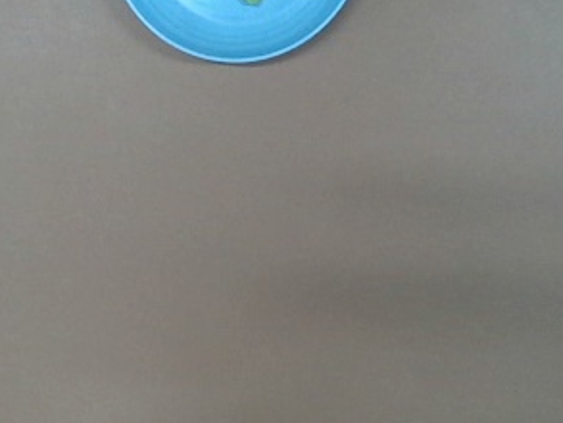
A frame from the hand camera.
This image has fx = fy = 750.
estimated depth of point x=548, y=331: 670 millimeters.
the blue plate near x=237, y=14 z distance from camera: 592 millimeters.
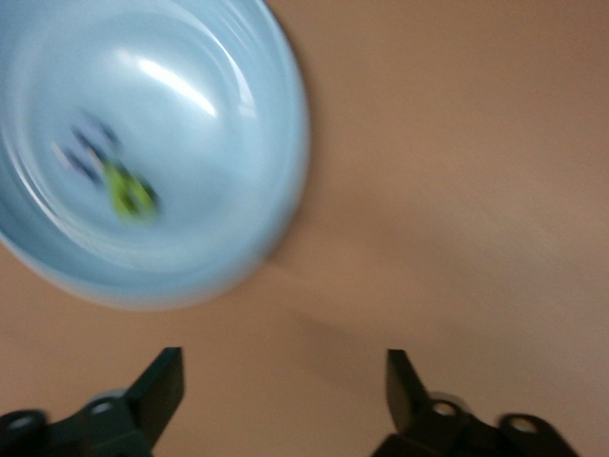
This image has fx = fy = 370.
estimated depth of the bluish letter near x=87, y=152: 220 millimeters.
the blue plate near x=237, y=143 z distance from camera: 215 millimeters.
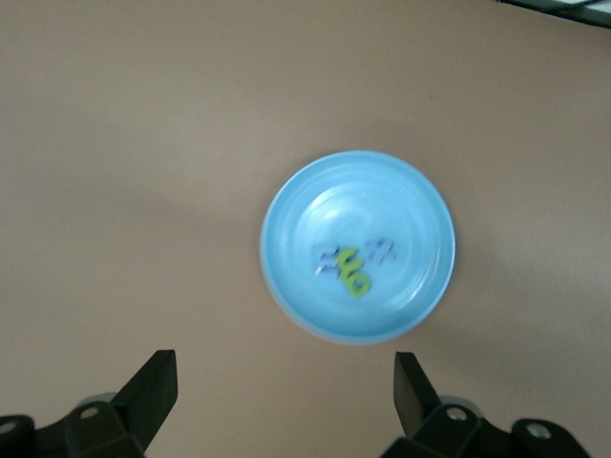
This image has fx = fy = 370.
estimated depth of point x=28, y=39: 449 millimeters.
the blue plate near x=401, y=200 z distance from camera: 389 millimeters.
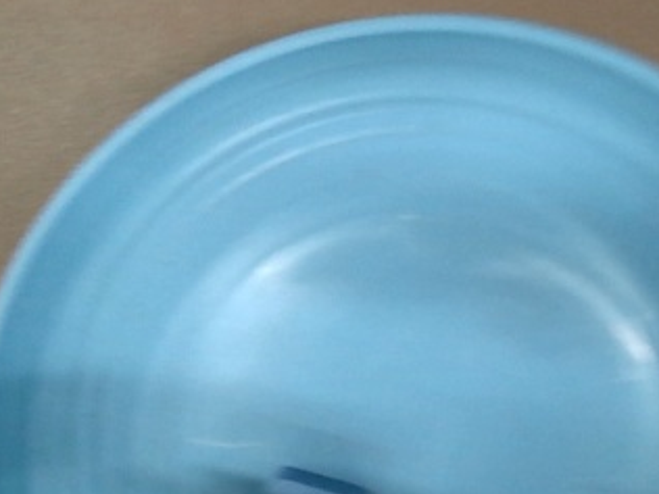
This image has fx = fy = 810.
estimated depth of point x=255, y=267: 188 millimeters.
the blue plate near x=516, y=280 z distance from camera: 185 millimeters.
